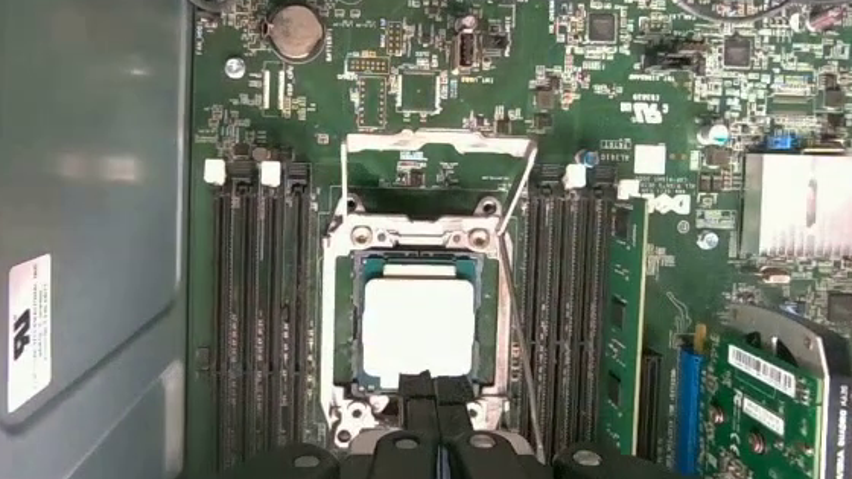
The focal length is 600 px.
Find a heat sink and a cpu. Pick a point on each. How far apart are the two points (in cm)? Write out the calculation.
Heat sink: pixel (801, 206), depth ≈ 24.4 cm
Cpu: pixel (420, 323), depth ≈ 23.8 cm
Difference in the image plane ≈ 16.2 cm
Depth difference = 24.4 − 23.8 = 0.6 cm
Distance = √(difference in the image plane² + depth difference²) = √(16.2² + 0.6²) = 16.2 cm
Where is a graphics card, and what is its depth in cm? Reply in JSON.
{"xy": [782, 399], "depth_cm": 19.7}
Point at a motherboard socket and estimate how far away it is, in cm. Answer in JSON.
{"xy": [344, 396], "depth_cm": 24.3}
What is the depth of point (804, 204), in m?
0.24
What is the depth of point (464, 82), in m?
0.24
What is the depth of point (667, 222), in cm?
25.2
